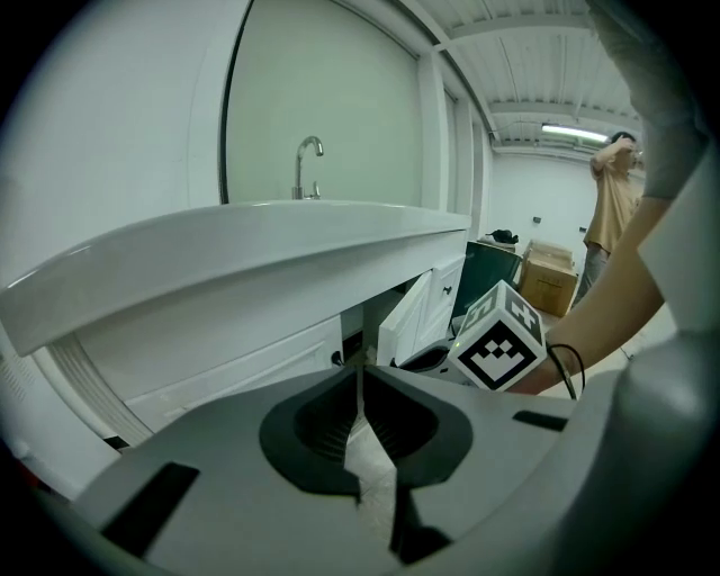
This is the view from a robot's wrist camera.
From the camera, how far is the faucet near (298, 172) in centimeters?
50.3
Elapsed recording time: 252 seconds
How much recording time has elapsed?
The elapsed recording time is 252 seconds.
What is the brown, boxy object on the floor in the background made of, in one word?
Cardboard
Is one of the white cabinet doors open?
Yes, one of the white cabinet doors is standing open.
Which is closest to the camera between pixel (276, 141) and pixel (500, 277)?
pixel (276, 141)
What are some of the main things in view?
A white counter with cabinets, a metal tap, a mirror, cardboard boxes, a marker cube, a gripper and a person are in view.
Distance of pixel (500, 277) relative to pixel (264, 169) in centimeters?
130.4
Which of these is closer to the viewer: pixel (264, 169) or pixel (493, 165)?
pixel (264, 169)
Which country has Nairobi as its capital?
Kenya
